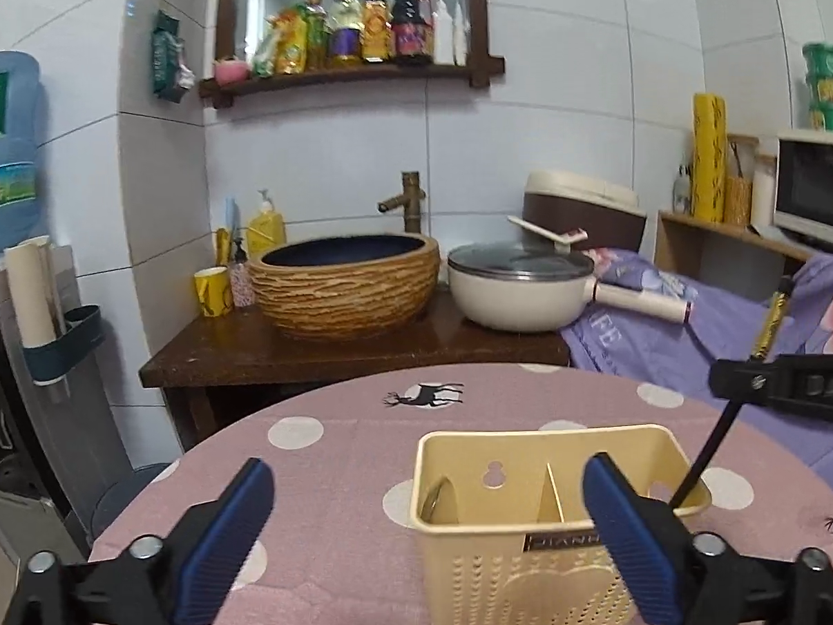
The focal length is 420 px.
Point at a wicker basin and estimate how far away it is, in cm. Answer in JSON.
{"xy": [347, 286], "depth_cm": 67.3}
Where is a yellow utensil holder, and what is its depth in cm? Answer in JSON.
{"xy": [520, 577], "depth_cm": 17.6}
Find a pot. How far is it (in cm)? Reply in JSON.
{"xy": [508, 286], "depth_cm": 68.8}
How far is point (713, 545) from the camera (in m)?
0.07
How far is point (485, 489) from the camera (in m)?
0.23
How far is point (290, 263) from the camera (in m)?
0.91
